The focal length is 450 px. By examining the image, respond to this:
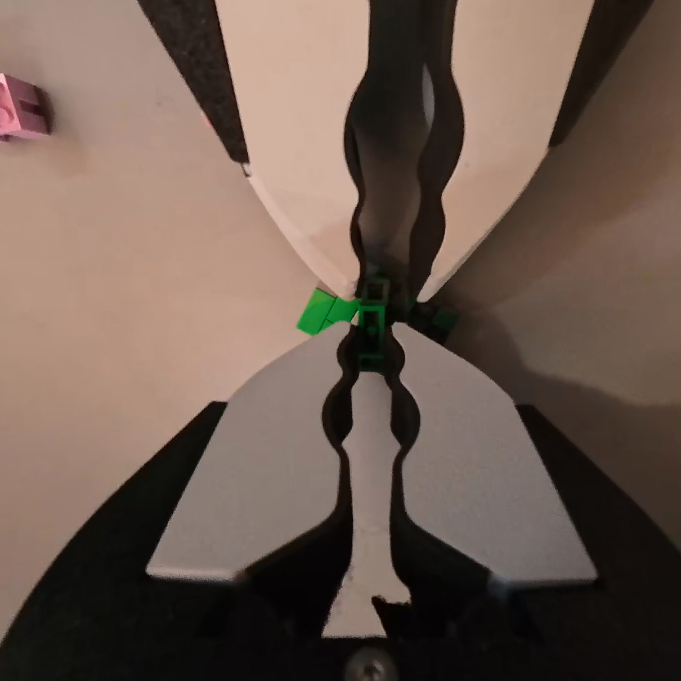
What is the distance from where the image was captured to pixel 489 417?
9.0cm

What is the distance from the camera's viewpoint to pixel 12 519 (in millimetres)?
215

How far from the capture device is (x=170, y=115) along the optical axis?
0.536 ft

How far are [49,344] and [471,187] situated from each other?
0.571 ft

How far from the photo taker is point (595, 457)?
0.581ft

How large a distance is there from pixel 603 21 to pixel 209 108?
76mm

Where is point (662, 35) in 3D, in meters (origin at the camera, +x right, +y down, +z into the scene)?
(0.101, -0.095, 0.140)

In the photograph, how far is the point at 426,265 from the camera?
0.124 m

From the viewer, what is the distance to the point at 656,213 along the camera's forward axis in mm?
153

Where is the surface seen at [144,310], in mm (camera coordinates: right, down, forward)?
(-75, -11, 183)

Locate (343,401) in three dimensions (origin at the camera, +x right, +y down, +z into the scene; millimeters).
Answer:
(1, 14, 101)

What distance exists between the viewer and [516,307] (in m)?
0.166

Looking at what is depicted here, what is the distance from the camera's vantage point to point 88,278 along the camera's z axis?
0.596 feet

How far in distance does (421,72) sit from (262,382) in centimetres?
11.7

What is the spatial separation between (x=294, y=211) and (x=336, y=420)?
0.050 meters

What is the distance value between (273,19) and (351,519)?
0.087m

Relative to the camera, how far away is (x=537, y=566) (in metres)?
0.062
